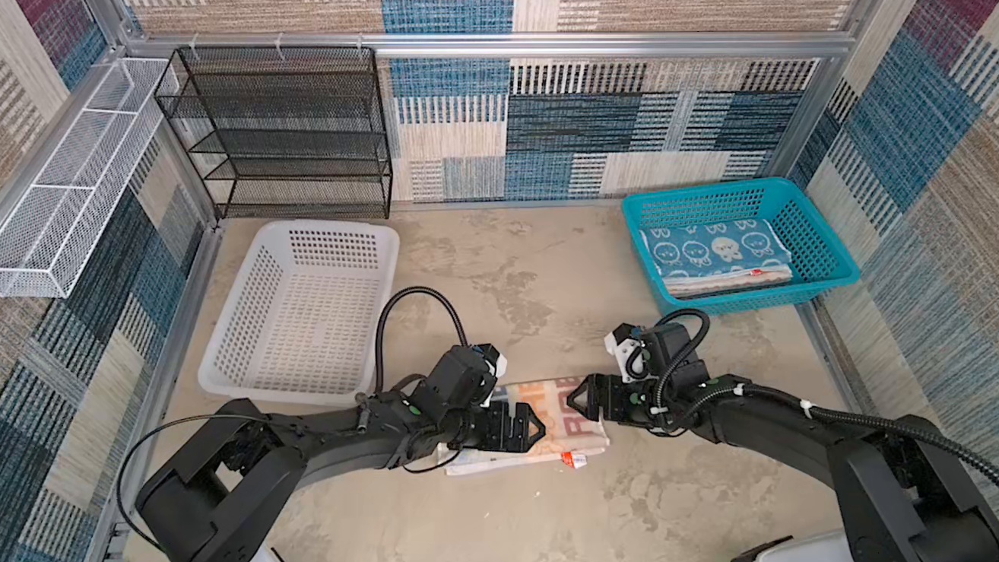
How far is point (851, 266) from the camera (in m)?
0.987
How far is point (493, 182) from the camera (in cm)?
122.6
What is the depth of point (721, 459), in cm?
88.9
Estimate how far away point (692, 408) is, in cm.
67.5
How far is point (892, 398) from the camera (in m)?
0.911
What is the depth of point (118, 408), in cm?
93.8
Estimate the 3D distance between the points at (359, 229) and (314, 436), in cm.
57.6
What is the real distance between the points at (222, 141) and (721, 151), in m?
0.990
